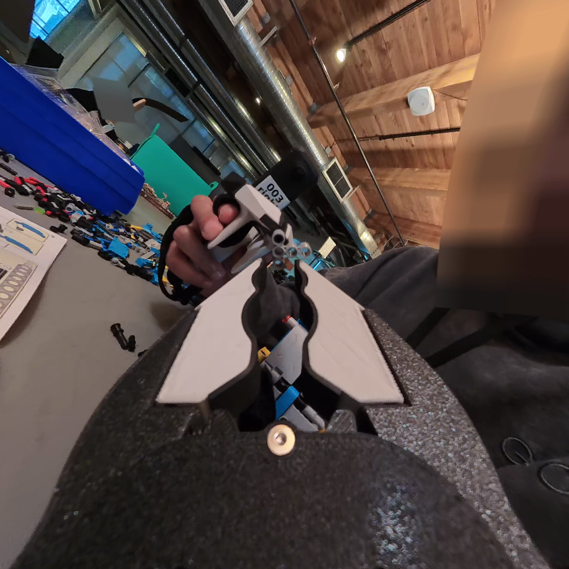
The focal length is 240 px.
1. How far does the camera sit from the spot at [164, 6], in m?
around 3.819m
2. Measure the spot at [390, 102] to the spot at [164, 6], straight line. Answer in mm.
around 4115mm
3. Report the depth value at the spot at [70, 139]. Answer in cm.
around 36.7cm
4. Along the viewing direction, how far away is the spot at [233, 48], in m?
around 2.996m
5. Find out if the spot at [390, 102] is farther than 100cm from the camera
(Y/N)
Y
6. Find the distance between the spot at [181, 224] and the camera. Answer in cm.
around 24.3cm
